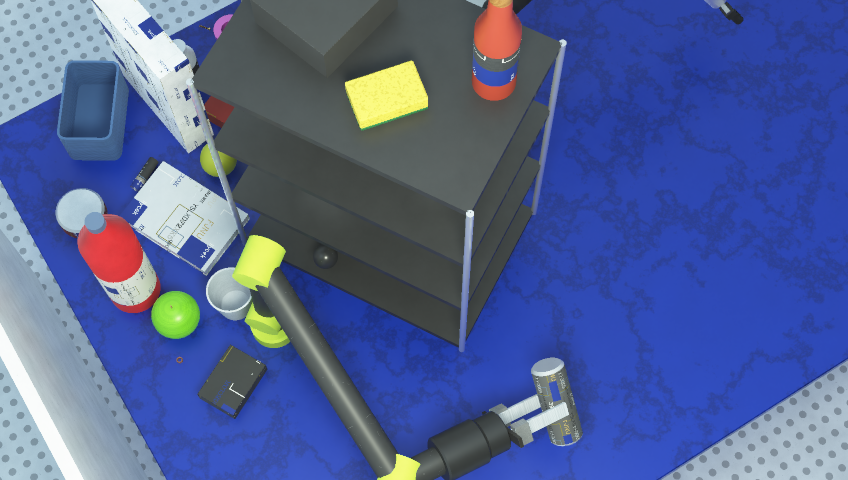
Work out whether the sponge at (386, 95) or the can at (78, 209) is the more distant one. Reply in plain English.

the can

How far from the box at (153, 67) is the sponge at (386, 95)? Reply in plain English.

It comes to 0.57 metres.

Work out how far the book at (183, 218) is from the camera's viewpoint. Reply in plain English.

Roughly 2.44 metres from the viewpoint.

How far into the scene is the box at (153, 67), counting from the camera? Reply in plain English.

Roughly 2.26 metres.

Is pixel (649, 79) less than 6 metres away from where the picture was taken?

Yes.

